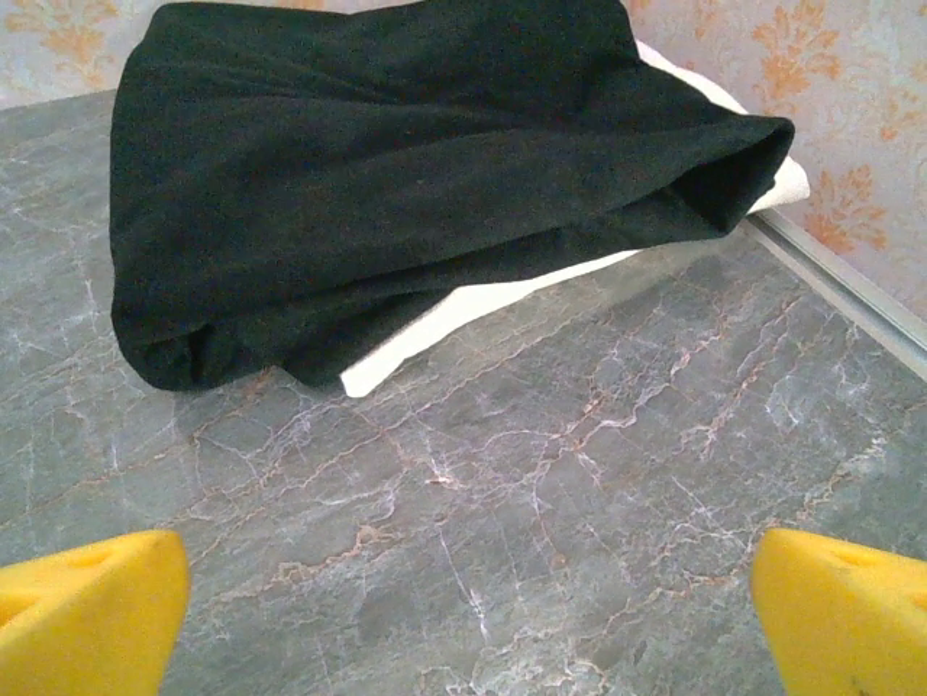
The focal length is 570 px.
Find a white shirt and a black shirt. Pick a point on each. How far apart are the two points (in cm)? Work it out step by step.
White shirt: at (493, 305), depth: about 21.5 cm
Black shirt: at (422, 161), depth: about 20.6 cm
Difference across the image: about 5.8 cm
Depth difference = 21.5 - 20.6 = 0.9 cm
Total distance = sqrt(difference across the image^2 + depth difference^2) = sqrt(5.8^2 + 0.9^2) = 5.9 cm
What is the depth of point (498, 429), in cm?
18.6
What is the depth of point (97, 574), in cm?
7.4
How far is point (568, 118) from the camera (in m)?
0.256
